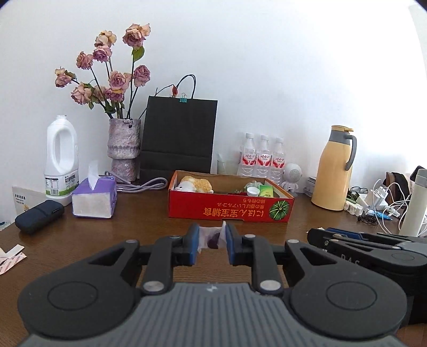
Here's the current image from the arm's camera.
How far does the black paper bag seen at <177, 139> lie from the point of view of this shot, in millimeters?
670 millimeters
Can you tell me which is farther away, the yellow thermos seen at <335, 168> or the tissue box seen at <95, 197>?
The yellow thermos
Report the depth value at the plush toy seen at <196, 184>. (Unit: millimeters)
627 millimeters
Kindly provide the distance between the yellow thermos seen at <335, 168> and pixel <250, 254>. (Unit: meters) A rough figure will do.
0.67 meters
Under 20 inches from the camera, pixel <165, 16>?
No
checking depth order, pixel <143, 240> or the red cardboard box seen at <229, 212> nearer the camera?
Pixel <143, 240>
